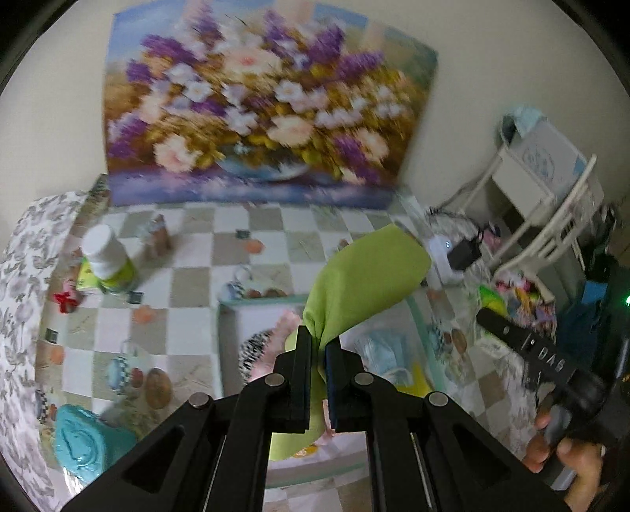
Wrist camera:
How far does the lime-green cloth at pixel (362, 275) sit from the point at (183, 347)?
Estimated: 26.6 centimetres.
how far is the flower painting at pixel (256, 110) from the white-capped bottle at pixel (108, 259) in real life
Approximately 31.4 centimetres.
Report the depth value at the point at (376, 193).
About 49.5 centimetres.
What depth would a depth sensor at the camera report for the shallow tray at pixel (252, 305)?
Estimated at 30.8 centimetres.
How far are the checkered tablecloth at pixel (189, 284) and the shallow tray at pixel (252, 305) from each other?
My estimate is 10.4 centimetres.
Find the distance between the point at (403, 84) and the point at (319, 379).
The distance is about 48.5 centimetres.
